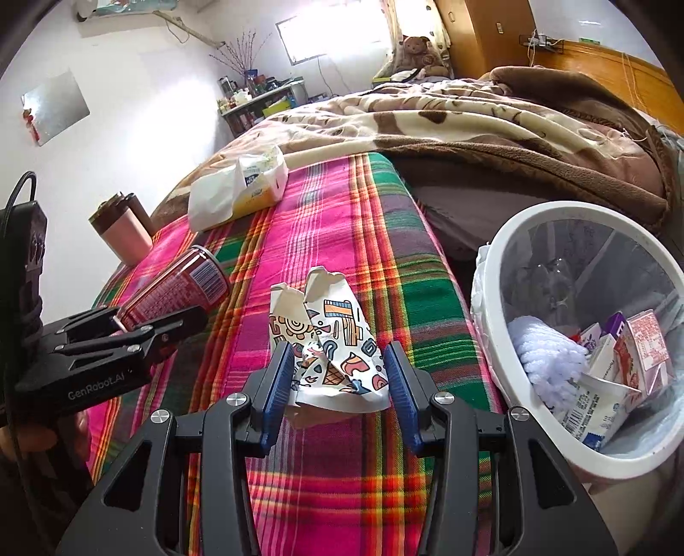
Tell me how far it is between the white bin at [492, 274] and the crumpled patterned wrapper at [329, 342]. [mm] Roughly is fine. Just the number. 119
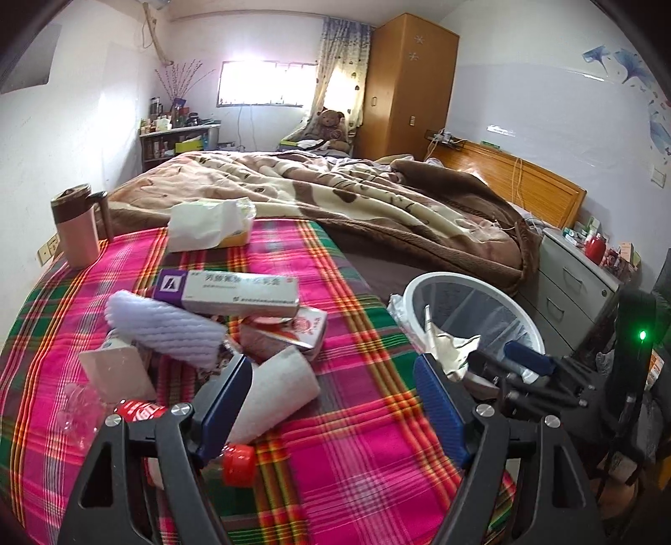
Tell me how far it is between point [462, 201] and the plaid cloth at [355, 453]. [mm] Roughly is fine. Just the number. 1175
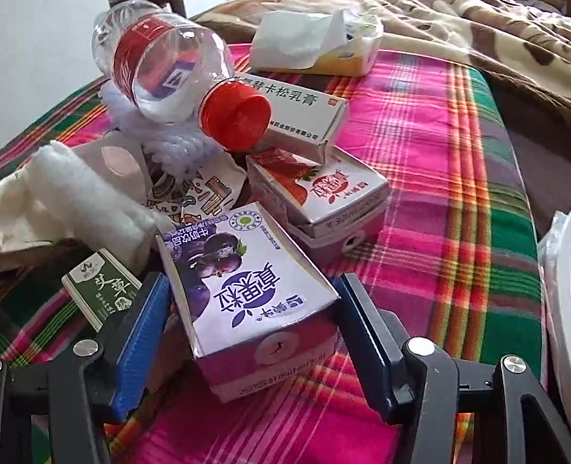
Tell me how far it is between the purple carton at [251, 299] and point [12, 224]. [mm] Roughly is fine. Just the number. 148
